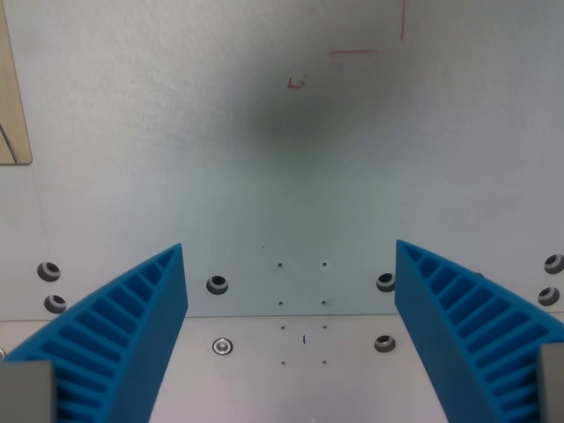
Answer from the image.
Query: I'm trying to tell which is farther from the camera, the lighter metal plate at <264, 370> or the surface at <60, 126>.
Result: the lighter metal plate at <264, 370>
Query: does the surface at <4, 248> exceed 90 centimetres in distance from the camera
Result: no
Query: Estimate the distance between the camera and the surface at <545, 218>.
Result: ~41.9 centimetres
Query: Let me check the distance from the surface at <60, 126> to the lighter metal plate at <264, 370>.
Result: ~27.1 centimetres
Query: Compute the depth of the surface at <98, 245> in camera coordinates.
Result: ~42.3 centimetres
Query: What's the 3D distance the surface at <4, 248> to the surface at <40, 154>?
Result: ~9.1 centimetres
Query: Is the surface at <40, 154> out past 20 centimetres from the camera?
Result: yes
